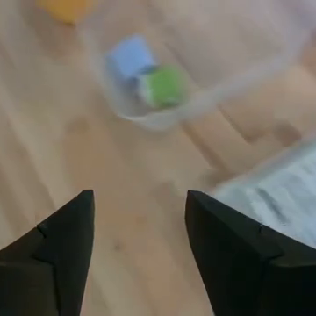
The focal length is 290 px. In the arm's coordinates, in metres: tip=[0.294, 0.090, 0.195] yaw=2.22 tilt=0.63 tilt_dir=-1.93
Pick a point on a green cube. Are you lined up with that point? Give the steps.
Green cube: at (166, 86)
Spot straight below the gripper: (199, 206)
Gap right in the picture: about -0.029 m
Gap up in the picture: about 0.129 m
Picture right, in the arm's axes = (cos(yaw), sin(yaw)) = (cos(2.22), sin(2.22)) = (-0.605, 0.797)
Picture up, in the arm's axes = (-sin(yaw), cos(yaw)) = (-0.797, -0.605)
Move = gap right * picture right + gap up * picture up = -0.029 * (-0.605, 0.797) + 0.129 * (-0.797, -0.605) = (-0.085, -0.101) m
Goal = tip + move = (0.294, 0.090) + (-0.085, -0.101) = (0.209, -0.011) m
Distance to move = sqrt((-0.085)^2 + (-0.101)^2) = 0.132 m
Lined up (within 0.02 m)? 0.132 >= 0.02, so no
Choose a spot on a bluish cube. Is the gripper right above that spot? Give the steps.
Bluish cube: at (129, 58)
Spot straight below the gripper: (199, 206)
Gap right in the picture: about -0.067 m
Gap up in the picture: about 0.164 m
Picture right, in the arm's axes = (cos(yaw), sin(yaw)) = (cos(2.22), sin(2.22)) = (-0.605, 0.797)
Picture up, in the arm's axes = (-sin(yaw), cos(yaw)) = (-0.797, -0.605)
Move = gap right * picture right + gap up * picture up = -0.067 * (-0.605, 0.797) + 0.164 * (-0.797, -0.605) = (-0.090, -0.153) m
Goal = tip + move = (0.294, 0.090) + (-0.090, -0.153) = (0.204, -0.063) m
Distance to move = sqrt((-0.090)^2 + (-0.153)^2) = 0.178 m
Lined up (within 0.02 m)? 0.178 >= 0.02, so no
